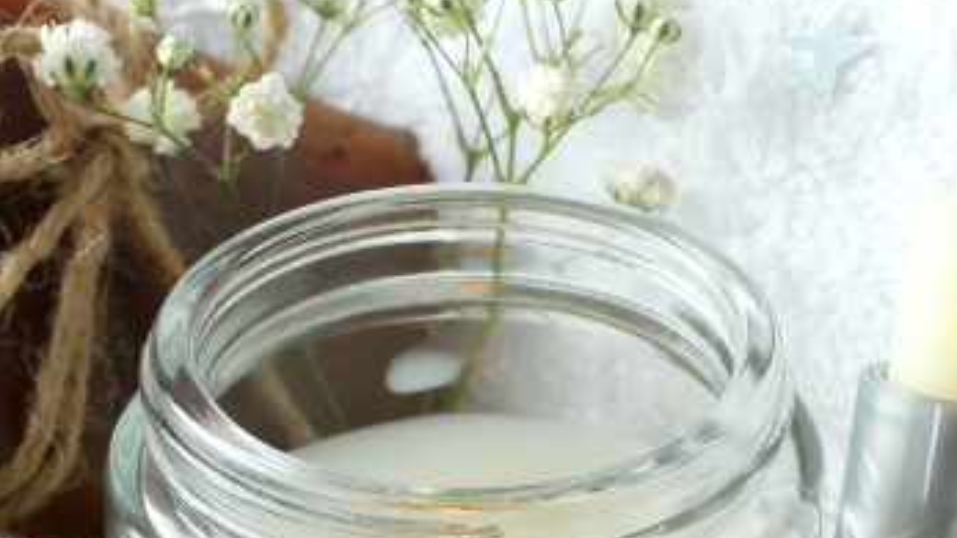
How far away does the cream lip balm stick sit from the point where this was shot (cm)?
46.3
Let me know the depth of the glass jar seen at <459, 434>. [cm]
50.8
What depth would a depth sensor at the camera report for point <599, 285> (cm)?
50.6
Please estimate how far point <759, 6> lies from the glass jar seen at <459, 434>. [cm]
5.4
So how far away from us is point <759, 6> in this picture (cm)?
51.4
At what distance from the camera does point <616, 509> appear (cm)?
46.3
Depth estimate for point <39, 360>, please. [cm]
51.1
